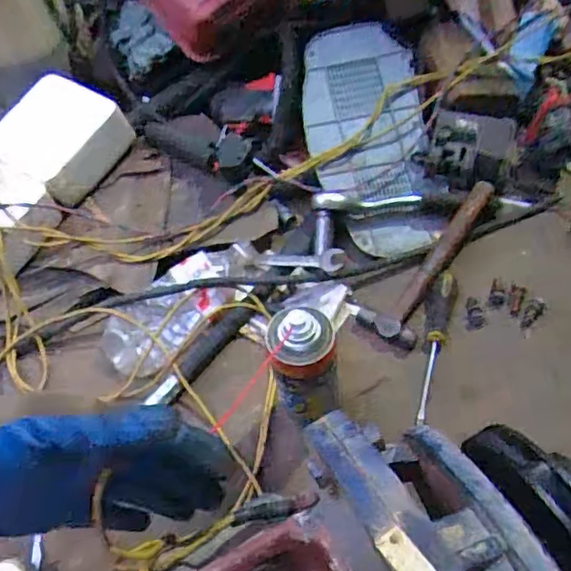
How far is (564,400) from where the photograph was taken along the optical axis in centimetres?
61.5

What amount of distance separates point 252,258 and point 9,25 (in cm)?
51.0

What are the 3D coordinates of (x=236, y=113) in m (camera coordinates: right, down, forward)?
(-0.073, -0.255, 0.863)

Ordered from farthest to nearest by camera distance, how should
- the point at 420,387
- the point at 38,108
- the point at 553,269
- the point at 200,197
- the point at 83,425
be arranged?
the point at 38,108 > the point at 200,197 > the point at 553,269 > the point at 420,387 > the point at 83,425

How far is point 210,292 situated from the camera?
716mm

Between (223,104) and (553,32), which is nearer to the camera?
(553,32)

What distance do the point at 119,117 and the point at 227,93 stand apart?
7.27 inches

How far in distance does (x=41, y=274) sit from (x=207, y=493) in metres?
0.51

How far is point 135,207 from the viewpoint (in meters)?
0.81

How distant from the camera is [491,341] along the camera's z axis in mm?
666

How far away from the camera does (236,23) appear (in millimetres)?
848

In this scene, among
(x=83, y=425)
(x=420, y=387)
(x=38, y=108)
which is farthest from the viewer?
(x=38, y=108)

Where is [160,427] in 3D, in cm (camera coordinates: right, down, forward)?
(-6.3, 7.1, 29.2)

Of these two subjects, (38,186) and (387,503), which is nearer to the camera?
(387,503)

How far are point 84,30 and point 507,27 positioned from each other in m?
0.67

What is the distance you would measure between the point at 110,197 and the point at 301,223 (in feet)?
0.91

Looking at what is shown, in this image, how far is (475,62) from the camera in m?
0.76

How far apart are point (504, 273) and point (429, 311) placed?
0.368ft

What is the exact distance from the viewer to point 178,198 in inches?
31.74

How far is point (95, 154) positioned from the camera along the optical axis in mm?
797

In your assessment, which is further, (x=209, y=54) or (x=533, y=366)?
(x=209, y=54)

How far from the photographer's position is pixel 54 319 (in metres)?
0.73

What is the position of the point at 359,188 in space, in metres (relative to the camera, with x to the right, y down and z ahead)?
(0.099, -0.129, 0.776)
